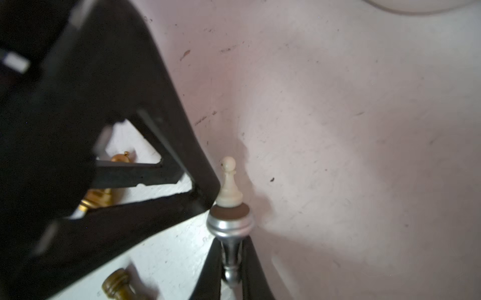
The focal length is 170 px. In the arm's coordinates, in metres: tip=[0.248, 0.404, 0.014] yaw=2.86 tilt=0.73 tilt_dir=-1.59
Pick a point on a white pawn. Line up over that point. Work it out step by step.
White pawn: pixel (229, 197)
Going straight down, the gripper lands at: (233, 245)
Gap right in the picture ≈ -0.001 m
Gap up in the picture ≈ 0.025 m
Picture right, in the arm's axes = (cos(yaw), sin(yaw)) = (cos(2.86), sin(2.86)) = (-0.961, 0.278)
Picture up, in the arm's axes = (-sin(yaw), cos(yaw)) = (-0.278, -0.961)
Move = gap right · picture right + gap up · picture up = -0.001 · (-0.961, 0.278) + 0.025 · (-0.278, -0.961) = (-0.006, -0.024) m
Goal = tip + move = (0.248, 0.404) + (-0.006, -0.024) = (0.242, 0.380) m
Distance to move = √((-0.006)² + (-0.024)²) = 0.025 m
Lined up already (within 0.02 m)? 0.025 ≥ 0.02, so no
